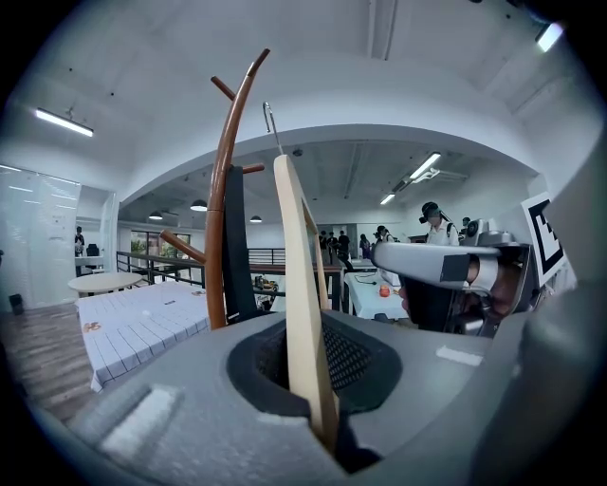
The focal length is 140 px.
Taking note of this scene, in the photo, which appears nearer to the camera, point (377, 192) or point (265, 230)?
point (377, 192)

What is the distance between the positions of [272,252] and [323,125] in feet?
16.93

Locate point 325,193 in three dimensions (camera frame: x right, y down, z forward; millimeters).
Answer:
(739, -1727, 5042)

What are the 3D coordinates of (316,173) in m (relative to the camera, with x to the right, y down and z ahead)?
(0.312, -1.949, 3.910)

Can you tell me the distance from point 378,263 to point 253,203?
6.16 m

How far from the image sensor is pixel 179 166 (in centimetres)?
132.7

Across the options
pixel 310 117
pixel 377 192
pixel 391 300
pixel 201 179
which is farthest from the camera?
pixel 377 192

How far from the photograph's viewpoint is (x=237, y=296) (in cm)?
22.2

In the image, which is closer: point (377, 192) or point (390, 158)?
point (390, 158)

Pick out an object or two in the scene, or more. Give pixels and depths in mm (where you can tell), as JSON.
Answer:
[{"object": "short peg", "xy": [223, 89]}, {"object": "wire hook", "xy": [273, 122]}, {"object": "curved top prong", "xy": [249, 81]}, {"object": "coat rack", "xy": [216, 211], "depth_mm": 222}, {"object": "wooden hanger", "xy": [295, 285]}]

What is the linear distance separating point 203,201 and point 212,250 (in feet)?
12.45

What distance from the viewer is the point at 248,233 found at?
18.973 feet

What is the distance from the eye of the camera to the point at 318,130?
3.440 feet

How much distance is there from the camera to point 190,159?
125.8cm

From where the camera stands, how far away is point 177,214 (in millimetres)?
4516

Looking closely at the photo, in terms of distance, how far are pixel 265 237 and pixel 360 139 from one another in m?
5.13

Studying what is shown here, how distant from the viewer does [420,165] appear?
248.1 cm

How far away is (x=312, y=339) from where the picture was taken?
7.8 centimetres
